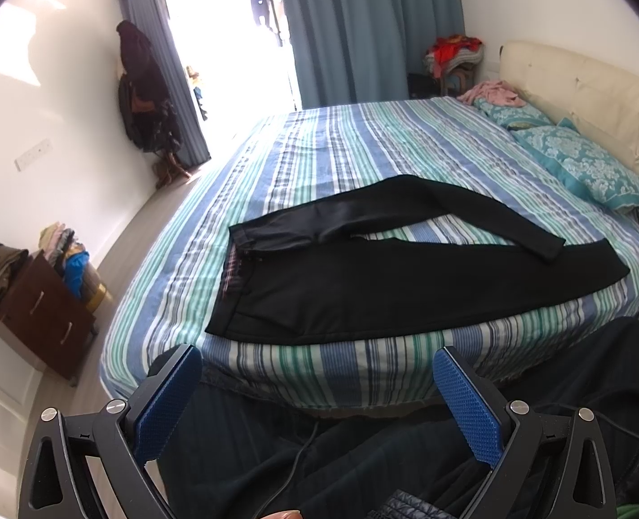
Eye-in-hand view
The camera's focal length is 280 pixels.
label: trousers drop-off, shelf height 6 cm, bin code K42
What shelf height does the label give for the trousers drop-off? 6 cm
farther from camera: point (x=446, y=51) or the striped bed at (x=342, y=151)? That's point (x=446, y=51).
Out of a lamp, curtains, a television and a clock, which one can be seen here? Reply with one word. Curtains
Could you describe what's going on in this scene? A pair of black trousers is laid out on a bed in a bedroom, with two black gripper jaws with blue pads in the foreground. Blue-grey curtains hang by a bright opening at the back, and clothes hang on the wall to the left. A small brown cabinet with items piled by it stands on the left side.
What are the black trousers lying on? A striped bedsheet
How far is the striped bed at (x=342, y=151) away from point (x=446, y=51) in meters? Somewhere around 1.85 m.
